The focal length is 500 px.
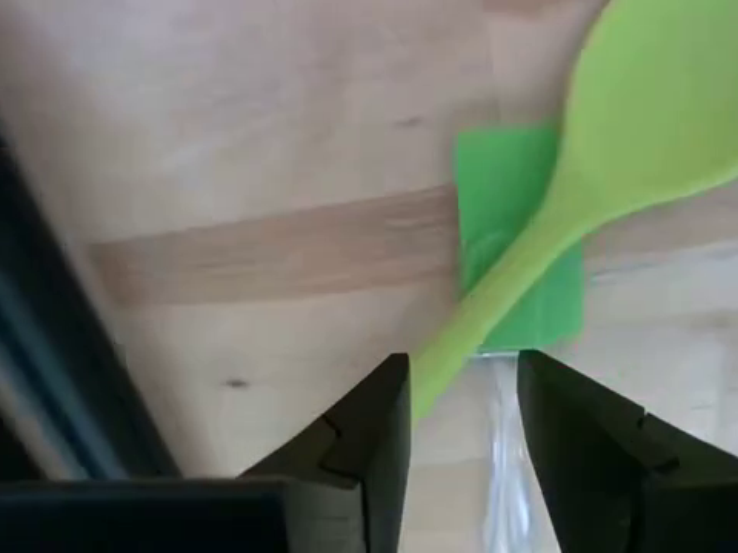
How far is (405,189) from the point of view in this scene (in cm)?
13.3

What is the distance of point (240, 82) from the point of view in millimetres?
128

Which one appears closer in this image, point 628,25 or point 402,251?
point 628,25

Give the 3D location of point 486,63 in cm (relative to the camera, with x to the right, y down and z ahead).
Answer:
(2.8, -5.0, 11.5)

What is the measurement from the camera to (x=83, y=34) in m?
0.130

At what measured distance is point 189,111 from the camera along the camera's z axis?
0.439 ft

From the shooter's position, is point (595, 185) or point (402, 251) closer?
point (595, 185)

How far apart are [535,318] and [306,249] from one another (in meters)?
0.067

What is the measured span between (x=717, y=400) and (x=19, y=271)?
210 mm

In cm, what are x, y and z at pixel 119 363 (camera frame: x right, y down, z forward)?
(-8.2, 2.9, 17.1)

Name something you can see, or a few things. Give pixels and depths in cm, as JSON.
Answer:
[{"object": "green mini spatula", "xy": [521, 277], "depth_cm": 12.1}]

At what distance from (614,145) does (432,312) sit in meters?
0.066

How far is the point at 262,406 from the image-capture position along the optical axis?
0.572 feet

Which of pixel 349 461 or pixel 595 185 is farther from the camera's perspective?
pixel 595 185

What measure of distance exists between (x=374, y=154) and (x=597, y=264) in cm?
6.6

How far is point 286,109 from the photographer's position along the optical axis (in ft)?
0.426

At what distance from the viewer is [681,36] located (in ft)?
0.324

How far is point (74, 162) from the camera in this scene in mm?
146
